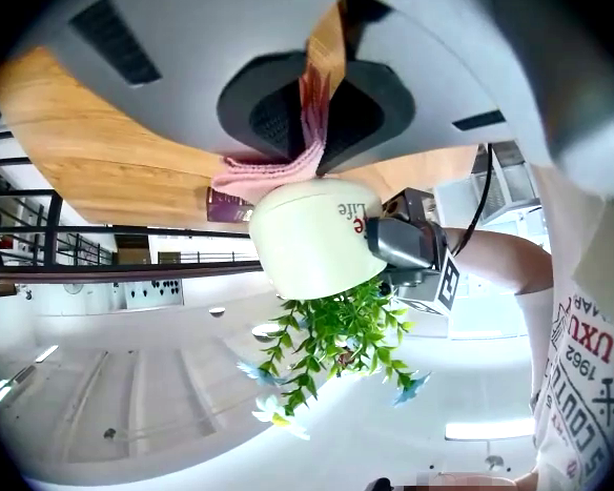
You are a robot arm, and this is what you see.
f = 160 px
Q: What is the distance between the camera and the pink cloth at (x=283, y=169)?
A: 9.1 cm.
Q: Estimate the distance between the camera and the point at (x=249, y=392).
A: 234.3 cm.
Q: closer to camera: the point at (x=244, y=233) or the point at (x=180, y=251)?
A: The point at (x=244, y=233).
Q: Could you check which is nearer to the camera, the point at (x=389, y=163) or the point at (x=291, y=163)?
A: The point at (x=291, y=163).
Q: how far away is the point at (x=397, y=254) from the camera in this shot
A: 10.2 cm.
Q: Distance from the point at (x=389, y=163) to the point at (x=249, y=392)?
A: 392.0 cm.
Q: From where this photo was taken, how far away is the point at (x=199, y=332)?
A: 416.8 cm.
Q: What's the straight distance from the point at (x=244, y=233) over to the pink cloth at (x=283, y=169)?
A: 86.6 cm.
